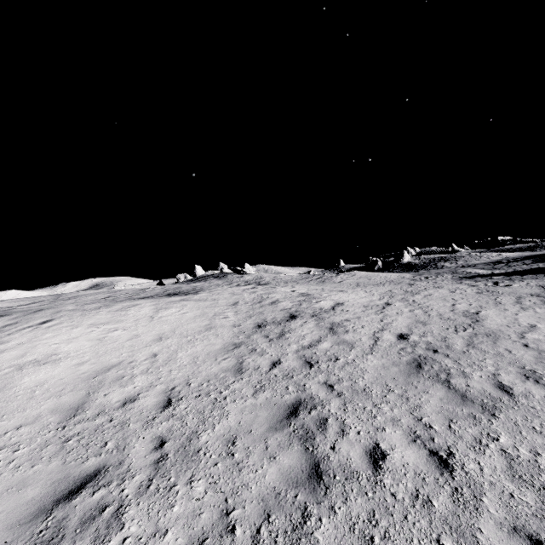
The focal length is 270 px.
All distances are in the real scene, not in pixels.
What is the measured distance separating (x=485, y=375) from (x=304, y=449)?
214 inches

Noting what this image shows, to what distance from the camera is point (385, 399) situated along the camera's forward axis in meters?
6.45

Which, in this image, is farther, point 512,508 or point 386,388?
point 386,388

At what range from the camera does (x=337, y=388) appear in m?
7.02

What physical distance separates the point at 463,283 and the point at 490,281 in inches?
87.1

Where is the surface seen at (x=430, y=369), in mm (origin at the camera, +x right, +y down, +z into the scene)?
(4463, 2731, 7699)

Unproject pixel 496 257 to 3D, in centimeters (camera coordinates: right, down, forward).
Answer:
(3999, -267, 4875)

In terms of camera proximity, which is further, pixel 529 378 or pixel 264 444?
pixel 529 378

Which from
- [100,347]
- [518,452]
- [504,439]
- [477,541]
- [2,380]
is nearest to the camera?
[477,541]

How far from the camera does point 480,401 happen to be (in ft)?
20.1

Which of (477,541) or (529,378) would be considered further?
(529,378)

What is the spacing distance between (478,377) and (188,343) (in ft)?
29.7

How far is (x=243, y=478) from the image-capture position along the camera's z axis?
180 inches

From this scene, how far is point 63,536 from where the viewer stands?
150 inches

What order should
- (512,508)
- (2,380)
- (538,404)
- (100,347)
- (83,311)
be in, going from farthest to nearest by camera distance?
(83,311)
(100,347)
(2,380)
(538,404)
(512,508)

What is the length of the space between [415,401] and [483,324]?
6.81m

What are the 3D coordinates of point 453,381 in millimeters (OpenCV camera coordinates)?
(4638, 2805, 6984)

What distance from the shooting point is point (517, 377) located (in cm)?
696

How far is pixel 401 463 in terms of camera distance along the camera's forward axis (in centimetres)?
465

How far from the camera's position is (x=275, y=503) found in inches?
161

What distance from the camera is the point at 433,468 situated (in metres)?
4.52

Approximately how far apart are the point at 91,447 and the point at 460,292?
19.6 m

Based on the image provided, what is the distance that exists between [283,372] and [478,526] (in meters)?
5.04
